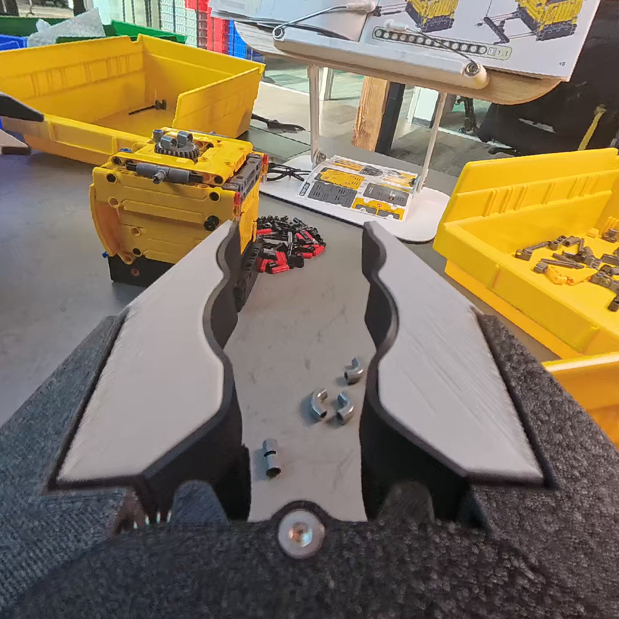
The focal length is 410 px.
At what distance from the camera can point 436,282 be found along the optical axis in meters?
0.104

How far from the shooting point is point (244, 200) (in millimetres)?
273

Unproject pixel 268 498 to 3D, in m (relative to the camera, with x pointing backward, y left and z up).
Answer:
(-0.207, 0.019, -0.087)

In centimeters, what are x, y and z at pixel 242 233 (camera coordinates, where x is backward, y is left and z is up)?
(-29.1, 4.8, 5.6)

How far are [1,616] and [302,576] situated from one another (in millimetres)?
33

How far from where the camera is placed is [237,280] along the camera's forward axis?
0.296 metres

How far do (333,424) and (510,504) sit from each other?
186 mm

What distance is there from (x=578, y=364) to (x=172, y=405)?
14.3cm

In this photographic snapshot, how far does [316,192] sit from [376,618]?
460 mm

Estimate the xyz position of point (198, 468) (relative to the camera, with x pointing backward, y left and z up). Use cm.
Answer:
(-7.2, 1.8, -2.6)

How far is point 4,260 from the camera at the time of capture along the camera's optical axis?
0.317 meters

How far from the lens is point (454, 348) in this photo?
86mm

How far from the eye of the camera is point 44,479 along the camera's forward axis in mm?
64

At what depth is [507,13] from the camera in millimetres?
329

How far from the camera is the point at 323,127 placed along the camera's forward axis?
334.1 cm

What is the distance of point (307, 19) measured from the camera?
37.2 centimetres
